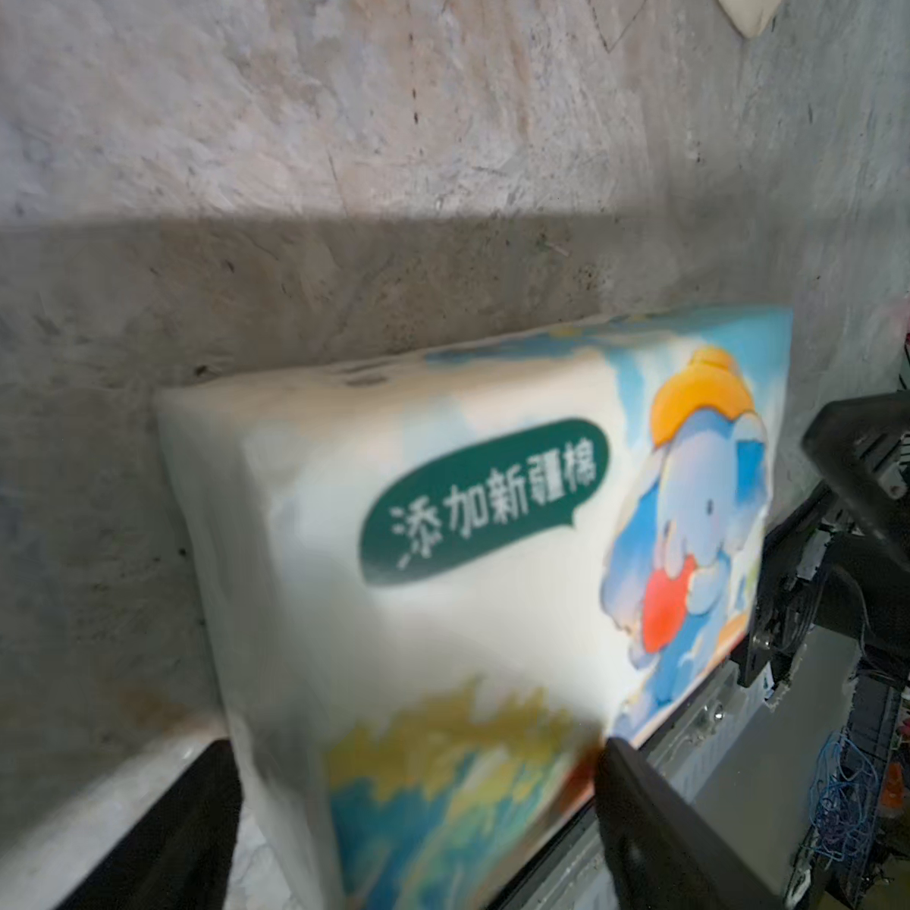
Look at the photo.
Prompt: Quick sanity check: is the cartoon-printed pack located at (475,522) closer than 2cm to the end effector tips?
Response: No

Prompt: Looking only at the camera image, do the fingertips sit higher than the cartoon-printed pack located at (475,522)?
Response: No

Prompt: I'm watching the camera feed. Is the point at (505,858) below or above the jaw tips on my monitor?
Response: Below

